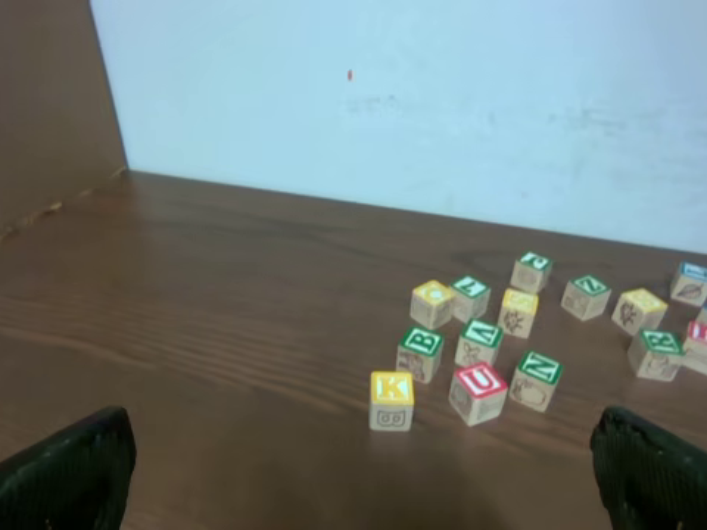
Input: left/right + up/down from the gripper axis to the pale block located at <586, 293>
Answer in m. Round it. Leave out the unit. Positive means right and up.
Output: 0.21, -0.15
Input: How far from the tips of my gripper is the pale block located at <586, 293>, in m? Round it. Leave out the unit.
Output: 0.42
